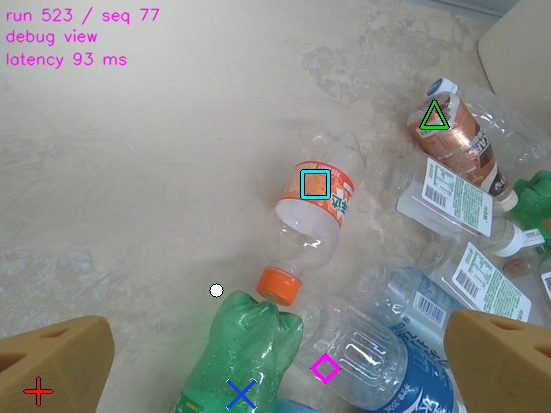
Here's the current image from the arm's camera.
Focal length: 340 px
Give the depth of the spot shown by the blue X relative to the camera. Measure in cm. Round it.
Depth: 20 centimeters.

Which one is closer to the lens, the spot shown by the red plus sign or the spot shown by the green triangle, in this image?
Closer: the spot shown by the red plus sign

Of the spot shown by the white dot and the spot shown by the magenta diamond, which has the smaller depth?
The spot shown by the magenta diamond, I think.

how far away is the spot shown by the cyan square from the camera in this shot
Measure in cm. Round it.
The depth is 27 centimeters.

